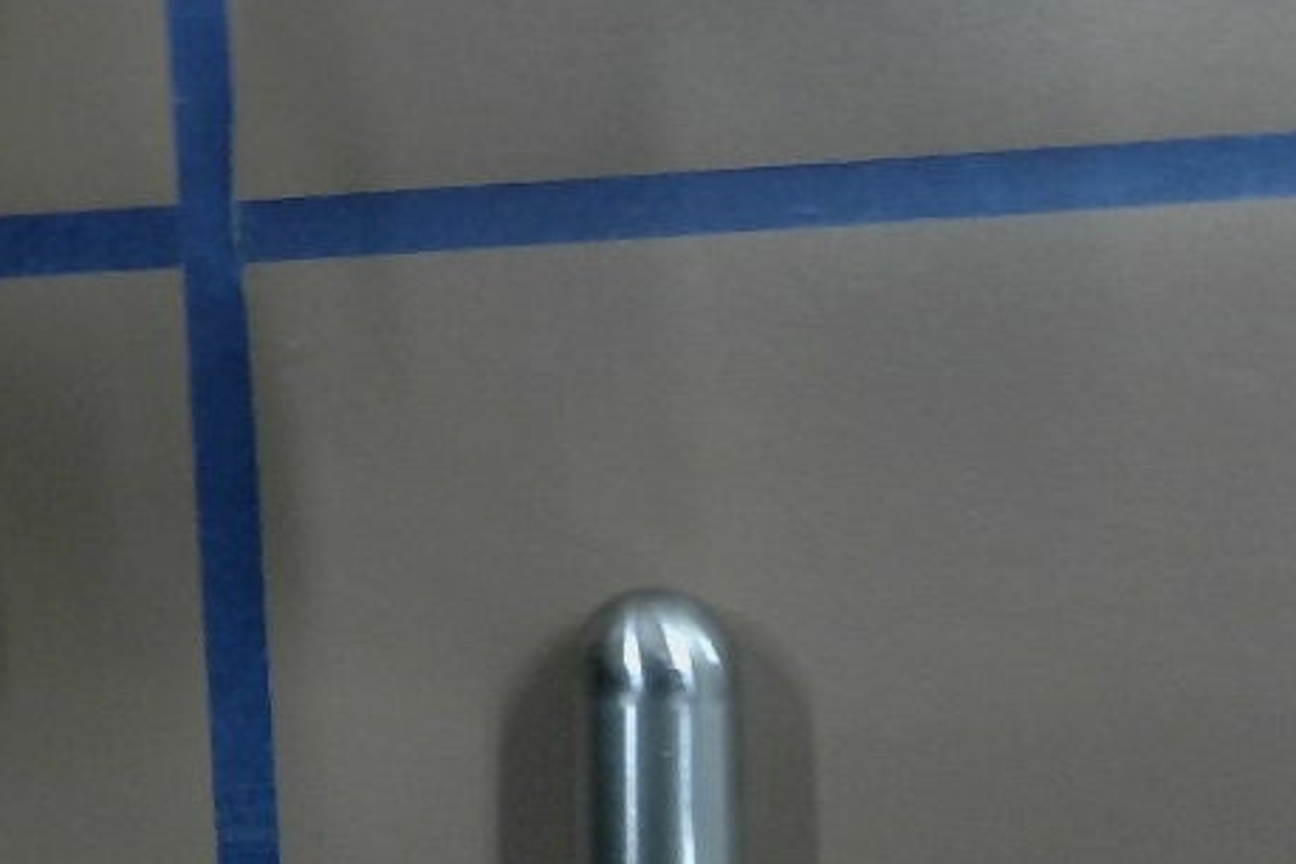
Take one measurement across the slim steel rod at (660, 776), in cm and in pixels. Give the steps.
Real span ≈ 2.1 cm
Endpoints: (588, 777), (735, 775)
Span in pixels = √((735 - 588)² + (777 - 775)²) = 147 px
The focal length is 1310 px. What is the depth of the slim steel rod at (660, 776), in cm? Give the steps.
Depth = focal length × real span / span in pixels = 1310 × 2.1 / 147 = 18.7 cm
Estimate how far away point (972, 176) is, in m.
0.20
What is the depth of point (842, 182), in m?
0.20
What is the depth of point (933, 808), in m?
0.20
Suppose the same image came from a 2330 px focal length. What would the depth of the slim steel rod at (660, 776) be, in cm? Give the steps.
Depth = focal length × real span / span in pixels = 2330 × 2.1 / 147 = 33.3 cm
